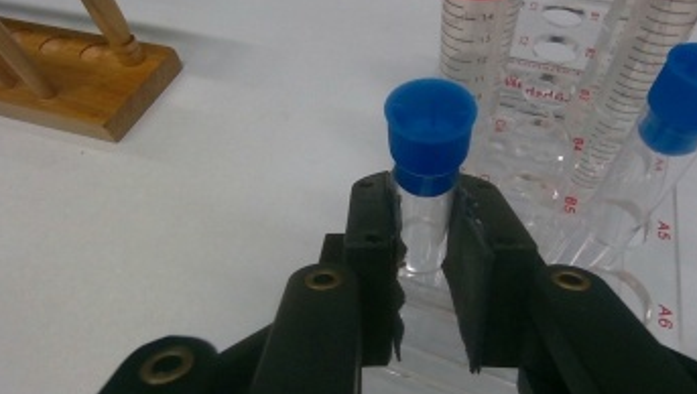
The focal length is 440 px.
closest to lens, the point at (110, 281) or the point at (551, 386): The point at (551, 386).
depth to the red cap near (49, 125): Red cap not found.
